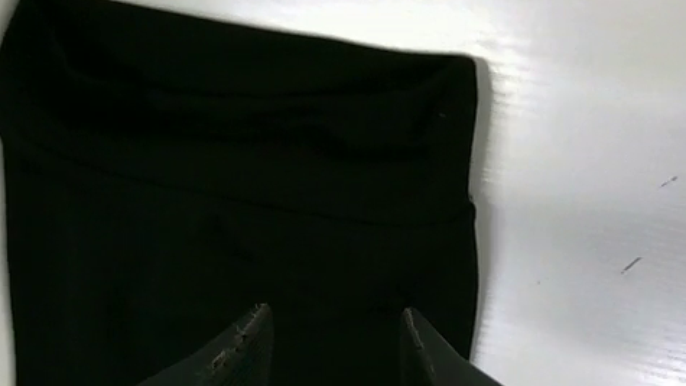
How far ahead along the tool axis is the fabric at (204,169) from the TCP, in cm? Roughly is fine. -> Approximately 13 cm.
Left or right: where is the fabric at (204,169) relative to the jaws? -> Left for the fabric at (204,169).
